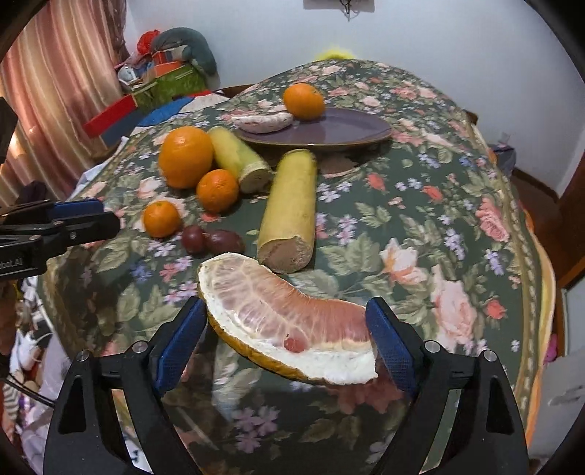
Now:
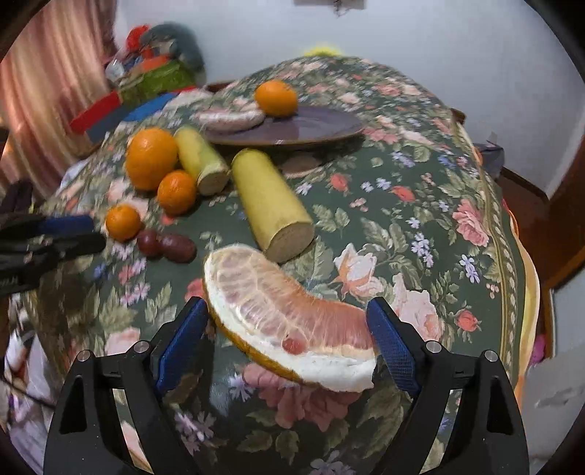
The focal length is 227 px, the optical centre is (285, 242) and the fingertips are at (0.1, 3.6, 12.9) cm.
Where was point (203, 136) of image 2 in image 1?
[237, 136]
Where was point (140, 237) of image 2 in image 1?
[185, 233]
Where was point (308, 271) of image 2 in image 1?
[357, 264]
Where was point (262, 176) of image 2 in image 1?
[301, 175]
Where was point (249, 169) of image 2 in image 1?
[293, 168]
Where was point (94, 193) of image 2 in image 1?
[123, 191]
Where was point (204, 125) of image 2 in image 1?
[236, 125]
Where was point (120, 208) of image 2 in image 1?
[160, 204]
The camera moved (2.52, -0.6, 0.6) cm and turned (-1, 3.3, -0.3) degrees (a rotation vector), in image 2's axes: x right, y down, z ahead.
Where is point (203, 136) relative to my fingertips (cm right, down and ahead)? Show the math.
In image 1: (237, 136)
Lens distortion: too large to triangulate
Depth by eye ≈ 21.9 cm
Right of the camera ≈ -9.1 cm
Down from the camera ≈ -11.7 cm
Offset = (right, down, depth) - fingertips = (-9.1, -11.7, 21.9) - (0.1, 3.6, 12.9) = (-9.2, -15.3, 9.0) cm
Would the fingertips close on that exact spot? no
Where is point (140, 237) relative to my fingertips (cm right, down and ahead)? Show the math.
In image 1: (185, 233)
Lens distortion: too large to triangulate
Depth by eye ≈ 14.2 cm
Right of the camera ≈ -10.6 cm
Down from the camera ≈ -0.4 cm
Offset = (right, down, depth) - fingertips = (-10.6, -0.4, 14.2) - (0.1, 3.6, 12.9) = (-10.7, -4.0, 1.3) cm
Would the fingertips close on that exact spot? no
